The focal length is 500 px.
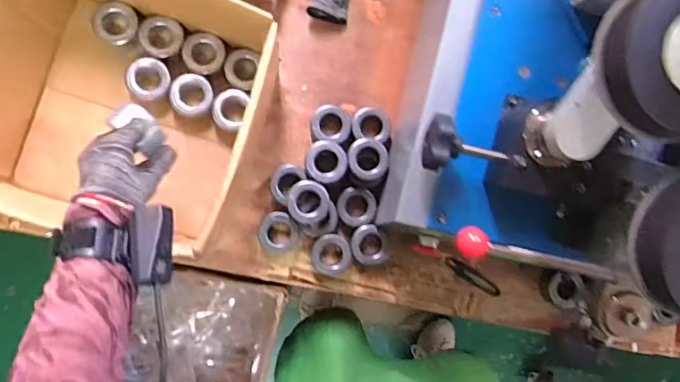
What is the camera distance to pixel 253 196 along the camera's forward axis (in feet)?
2.593

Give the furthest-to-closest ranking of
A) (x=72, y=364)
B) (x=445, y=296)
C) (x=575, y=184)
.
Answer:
(x=445, y=296), (x=575, y=184), (x=72, y=364)

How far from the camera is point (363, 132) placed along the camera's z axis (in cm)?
77.5

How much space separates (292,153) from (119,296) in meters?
0.398

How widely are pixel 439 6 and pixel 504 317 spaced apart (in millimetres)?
500

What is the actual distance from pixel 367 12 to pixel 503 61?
0.940ft

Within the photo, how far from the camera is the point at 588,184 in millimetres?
550

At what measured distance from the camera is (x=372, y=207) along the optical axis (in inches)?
30.19

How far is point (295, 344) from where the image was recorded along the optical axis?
2.975 ft

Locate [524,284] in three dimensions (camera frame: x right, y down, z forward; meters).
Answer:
(0.301, 0.152, 0.807)

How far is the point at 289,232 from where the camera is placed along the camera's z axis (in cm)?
76.7

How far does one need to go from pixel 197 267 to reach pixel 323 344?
0.775 feet

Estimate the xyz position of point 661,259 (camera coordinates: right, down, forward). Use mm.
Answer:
(275, 58, 417)

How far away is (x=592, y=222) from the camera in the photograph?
0.556 m

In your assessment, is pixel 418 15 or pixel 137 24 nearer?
pixel 137 24

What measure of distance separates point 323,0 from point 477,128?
32.7 cm

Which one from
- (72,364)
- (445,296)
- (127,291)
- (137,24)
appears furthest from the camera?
(445,296)

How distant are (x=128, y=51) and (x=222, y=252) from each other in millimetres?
334

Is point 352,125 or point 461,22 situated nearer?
point 461,22

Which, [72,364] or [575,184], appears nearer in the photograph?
[72,364]

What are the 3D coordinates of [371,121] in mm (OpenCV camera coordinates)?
(49, -108, 777)

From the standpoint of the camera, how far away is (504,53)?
600 millimetres

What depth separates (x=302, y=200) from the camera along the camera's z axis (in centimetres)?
75.2
